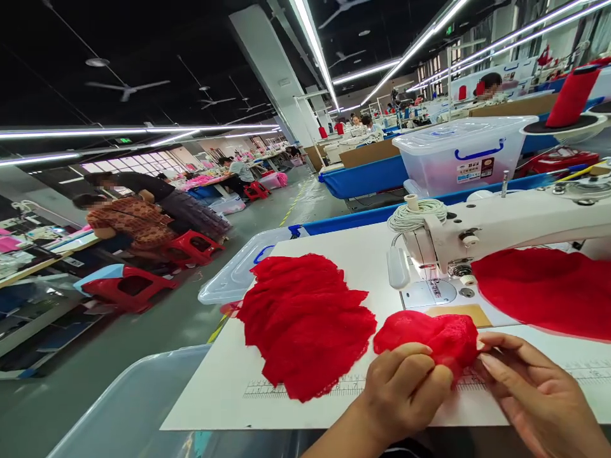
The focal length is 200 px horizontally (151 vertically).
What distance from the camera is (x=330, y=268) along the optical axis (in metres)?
0.447

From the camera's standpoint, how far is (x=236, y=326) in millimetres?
472

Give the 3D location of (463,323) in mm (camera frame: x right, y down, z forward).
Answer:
(195, 159, 216)

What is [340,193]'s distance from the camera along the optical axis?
174.9 cm

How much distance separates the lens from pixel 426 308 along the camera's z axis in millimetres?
321

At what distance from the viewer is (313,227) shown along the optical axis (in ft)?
2.991

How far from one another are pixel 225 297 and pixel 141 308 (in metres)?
2.337

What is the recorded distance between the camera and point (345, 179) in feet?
5.644

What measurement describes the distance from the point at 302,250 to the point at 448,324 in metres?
0.533

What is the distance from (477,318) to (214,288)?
2.934 feet

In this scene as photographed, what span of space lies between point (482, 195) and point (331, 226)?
65.0cm

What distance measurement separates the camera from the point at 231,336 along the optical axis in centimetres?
45.6

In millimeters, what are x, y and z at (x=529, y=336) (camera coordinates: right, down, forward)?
(291, 191, 205)

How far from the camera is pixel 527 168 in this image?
4.532ft

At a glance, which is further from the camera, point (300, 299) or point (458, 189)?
point (458, 189)

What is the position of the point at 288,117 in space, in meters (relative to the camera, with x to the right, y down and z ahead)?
(-0.418, -4.148, 5.905)

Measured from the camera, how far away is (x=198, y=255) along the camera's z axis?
9.671 ft

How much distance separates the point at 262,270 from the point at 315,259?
0.113 meters

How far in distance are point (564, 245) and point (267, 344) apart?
2.013 ft
